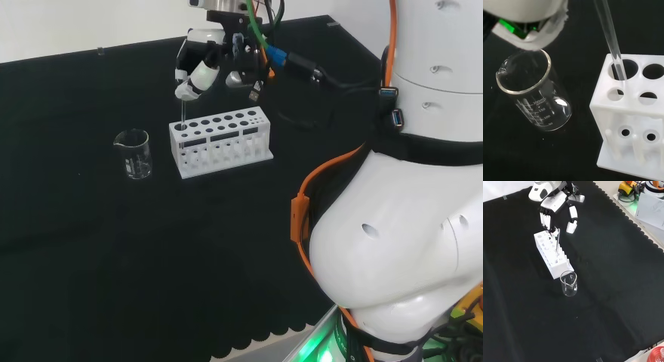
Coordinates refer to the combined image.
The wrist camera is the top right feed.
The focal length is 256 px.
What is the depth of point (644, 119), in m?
0.318
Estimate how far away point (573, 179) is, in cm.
30.7
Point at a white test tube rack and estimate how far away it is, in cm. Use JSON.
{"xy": [656, 113], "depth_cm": 22.8}
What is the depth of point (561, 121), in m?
0.345
